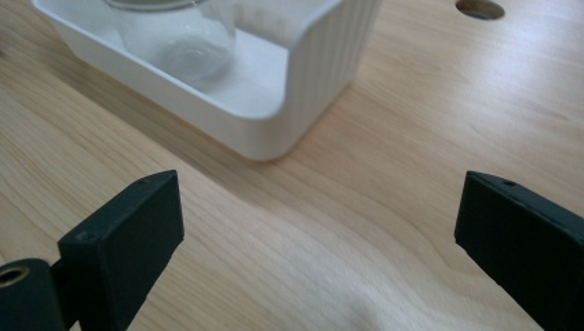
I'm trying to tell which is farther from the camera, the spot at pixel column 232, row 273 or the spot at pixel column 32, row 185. spot at pixel column 32, row 185
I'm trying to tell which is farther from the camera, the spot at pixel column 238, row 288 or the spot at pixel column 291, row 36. spot at pixel column 291, row 36
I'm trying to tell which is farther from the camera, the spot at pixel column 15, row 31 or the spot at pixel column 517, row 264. spot at pixel column 15, row 31
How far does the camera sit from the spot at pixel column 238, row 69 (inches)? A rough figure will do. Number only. 10
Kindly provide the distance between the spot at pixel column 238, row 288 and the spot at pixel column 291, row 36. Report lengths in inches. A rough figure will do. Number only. 8
